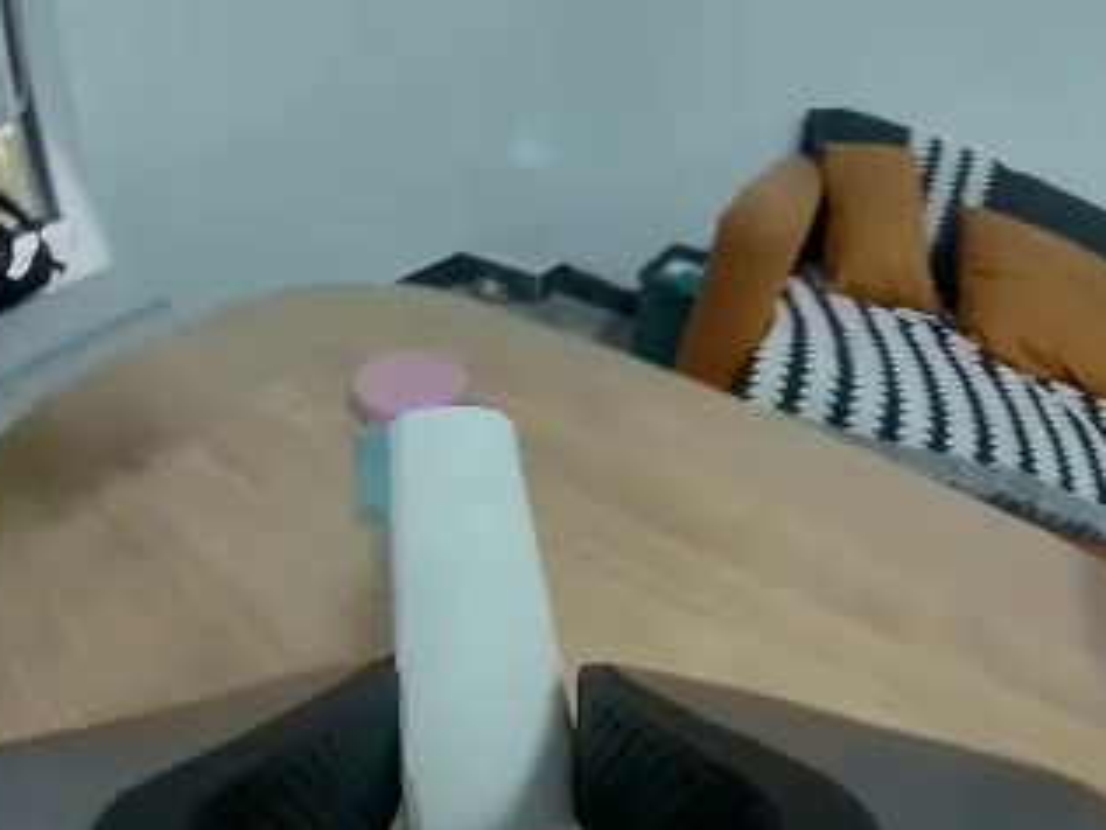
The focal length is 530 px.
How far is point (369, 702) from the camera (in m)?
0.089
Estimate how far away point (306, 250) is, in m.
1.060
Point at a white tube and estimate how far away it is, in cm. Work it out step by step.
Pixel: (463, 583)
Opposite edges: (394, 637), (554, 619)
Span in the image = sqrt((554 - 394)^2 + (637 - 619)^2) = 161 px
True span ≈ 3.4 cm
Depth = focal length * true span / span in the image = 530 * 3.4 / 161 = 11.2 cm
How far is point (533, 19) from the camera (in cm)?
111.4
